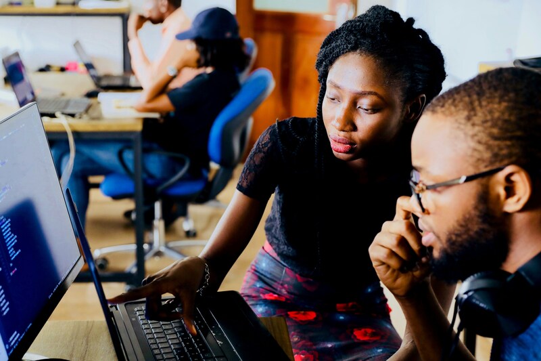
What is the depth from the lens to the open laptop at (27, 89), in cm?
246.5
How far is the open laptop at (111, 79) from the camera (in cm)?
323.1
